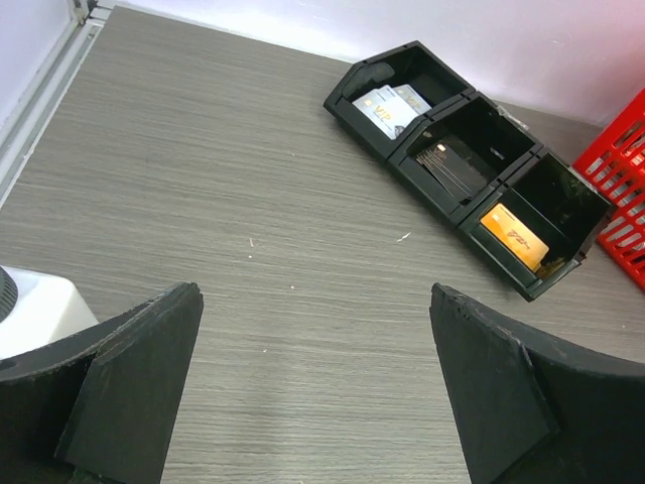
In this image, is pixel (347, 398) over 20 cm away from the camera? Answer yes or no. yes
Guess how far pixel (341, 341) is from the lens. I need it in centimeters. 39.6 cm
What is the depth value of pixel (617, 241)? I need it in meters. 0.539 m
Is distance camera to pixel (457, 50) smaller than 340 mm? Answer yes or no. no
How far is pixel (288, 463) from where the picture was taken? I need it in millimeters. 330 mm
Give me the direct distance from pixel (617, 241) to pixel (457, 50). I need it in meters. 0.393 m
